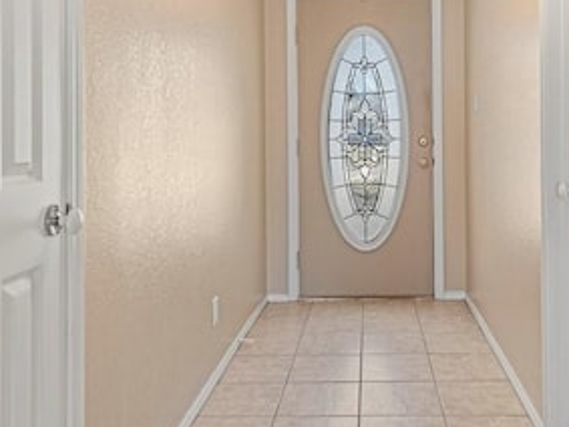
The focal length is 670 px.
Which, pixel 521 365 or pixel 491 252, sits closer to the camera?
pixel 521 365

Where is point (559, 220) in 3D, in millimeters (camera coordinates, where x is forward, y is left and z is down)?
(2283, -971, 27)

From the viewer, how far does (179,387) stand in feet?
8.62

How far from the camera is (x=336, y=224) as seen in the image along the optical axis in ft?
15.0

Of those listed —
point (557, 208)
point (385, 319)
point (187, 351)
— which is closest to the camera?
point (557, 208)

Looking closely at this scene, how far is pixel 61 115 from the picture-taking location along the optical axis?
1634 millimetres

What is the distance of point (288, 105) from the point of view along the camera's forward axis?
451 centimetres

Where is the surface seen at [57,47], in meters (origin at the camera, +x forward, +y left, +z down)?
(1.60, 0.52, -0.39)

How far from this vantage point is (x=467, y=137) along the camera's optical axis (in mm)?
4273

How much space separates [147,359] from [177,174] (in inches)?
26.1

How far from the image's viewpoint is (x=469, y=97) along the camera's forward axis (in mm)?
4182

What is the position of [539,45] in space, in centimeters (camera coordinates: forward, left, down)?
(231, -93, -61)

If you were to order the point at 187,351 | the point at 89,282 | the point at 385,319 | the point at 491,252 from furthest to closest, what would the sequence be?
1. the point at 385,319
2. the point at 491,252
3. the point at 187,351
4. the point at 89,282

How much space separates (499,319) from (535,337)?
738 mm

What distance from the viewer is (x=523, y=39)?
102 inches

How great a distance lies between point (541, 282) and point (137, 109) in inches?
59.5

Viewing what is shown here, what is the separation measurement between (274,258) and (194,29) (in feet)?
7.02

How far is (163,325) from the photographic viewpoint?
7.98 ft

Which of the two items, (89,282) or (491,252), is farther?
(491,252)

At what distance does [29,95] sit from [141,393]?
108 cm

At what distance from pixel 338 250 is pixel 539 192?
230cm

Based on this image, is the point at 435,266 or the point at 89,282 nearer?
the point at 89,282

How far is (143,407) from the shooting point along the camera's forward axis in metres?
2.24
